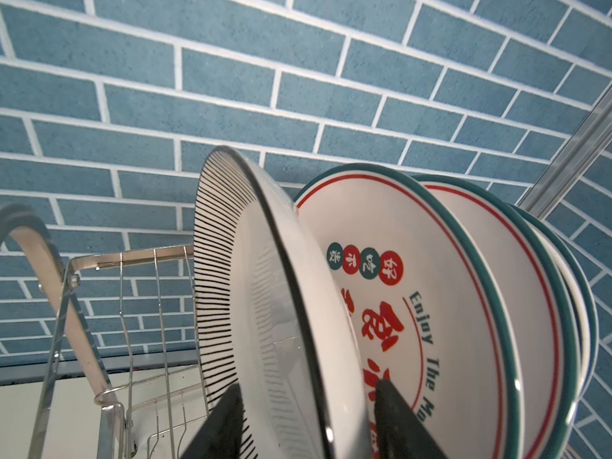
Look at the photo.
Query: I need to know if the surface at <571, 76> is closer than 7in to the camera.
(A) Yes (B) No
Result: B
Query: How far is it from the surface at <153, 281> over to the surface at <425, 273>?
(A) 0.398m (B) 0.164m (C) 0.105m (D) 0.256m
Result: A
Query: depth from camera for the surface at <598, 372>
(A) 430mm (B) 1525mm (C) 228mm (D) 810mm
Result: A
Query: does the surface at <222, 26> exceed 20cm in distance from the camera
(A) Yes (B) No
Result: A
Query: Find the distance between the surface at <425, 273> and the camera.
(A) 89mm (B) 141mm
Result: B
